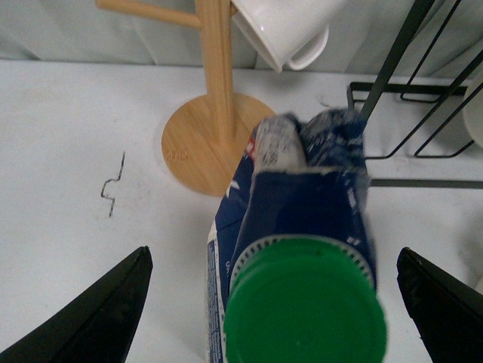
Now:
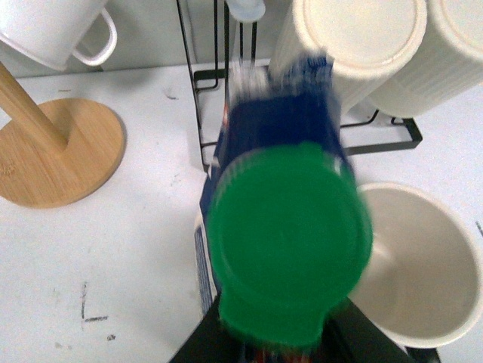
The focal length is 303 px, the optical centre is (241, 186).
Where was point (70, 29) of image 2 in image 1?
[306, 38]
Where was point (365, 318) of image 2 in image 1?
on the gripper
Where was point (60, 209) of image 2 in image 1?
hidden
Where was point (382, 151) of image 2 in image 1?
out of view
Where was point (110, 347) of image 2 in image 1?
hidden
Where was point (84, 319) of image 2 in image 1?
hidden
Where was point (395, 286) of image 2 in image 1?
out of view
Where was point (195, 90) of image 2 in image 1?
[352, 101]
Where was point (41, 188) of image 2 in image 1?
[213, 176]
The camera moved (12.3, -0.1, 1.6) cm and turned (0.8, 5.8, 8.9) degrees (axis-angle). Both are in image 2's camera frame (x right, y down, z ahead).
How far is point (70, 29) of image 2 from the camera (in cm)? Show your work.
Same point in image 1: (306, 38)
Lens distortion: small
Without the rotation = (306, 38) rotated by (-0.8, -5.8, -8.9) degrees = (252, 39)
Parallax in x = 252 - 70 = 182 px
Pixels from centre = 252 - 241 = 11 px
Depth = (focal length * move right - pixels from centre * move ahead) / parallax = (303 * 12.3 - 11 * 1.6) / 182 = (3726.9 - 17.6) / 182 = 3709.3 / 182 = 20.4 cm
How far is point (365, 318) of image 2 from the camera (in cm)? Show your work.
Same point in image 1: it moves with the camera, so can't triangulate
Depth ~ 6.9 cm
